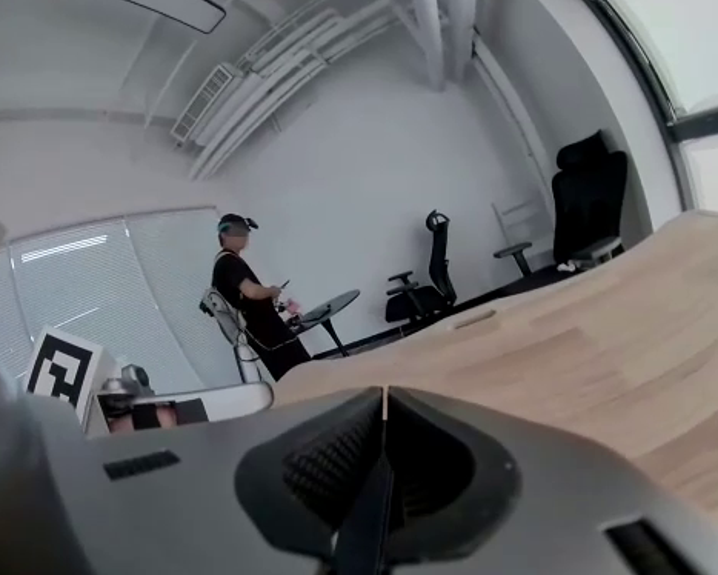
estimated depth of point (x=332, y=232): 2.30 m
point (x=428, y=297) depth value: 1.84 m
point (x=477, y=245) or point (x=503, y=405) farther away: point (x=477, y=245)
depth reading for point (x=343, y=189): 2.16 m
